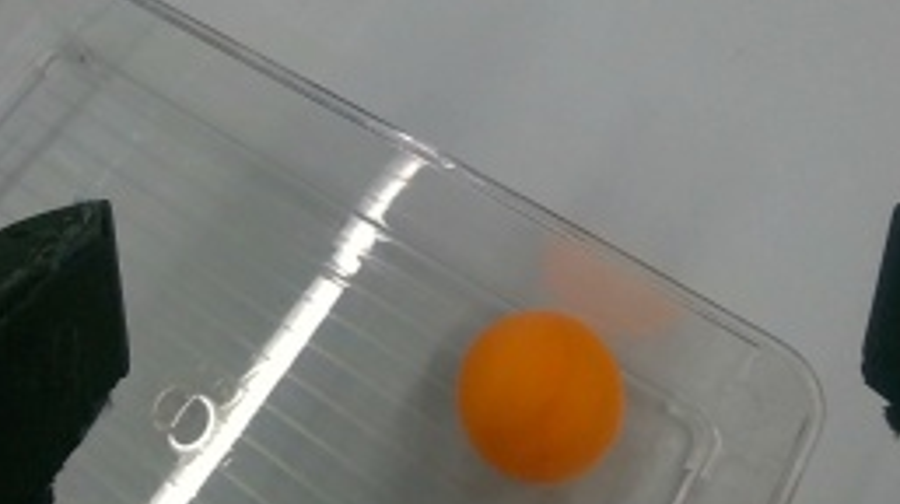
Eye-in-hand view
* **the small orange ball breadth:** 37 millimeters
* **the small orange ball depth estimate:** 171 millimeters
